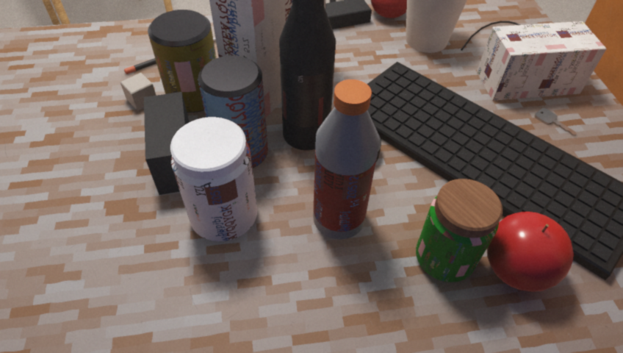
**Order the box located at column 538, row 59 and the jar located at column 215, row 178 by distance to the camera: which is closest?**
The jar, I think.

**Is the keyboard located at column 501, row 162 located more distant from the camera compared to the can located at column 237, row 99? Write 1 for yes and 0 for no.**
1

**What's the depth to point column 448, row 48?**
The depth is 0.725 m.

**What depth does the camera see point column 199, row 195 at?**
Approximately 0.434 m.

